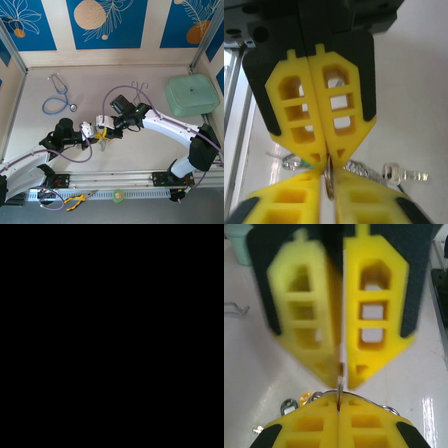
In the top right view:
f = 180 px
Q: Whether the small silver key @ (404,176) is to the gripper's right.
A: Yes
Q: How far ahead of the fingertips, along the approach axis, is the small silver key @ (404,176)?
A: About 0.099 m, forward only.
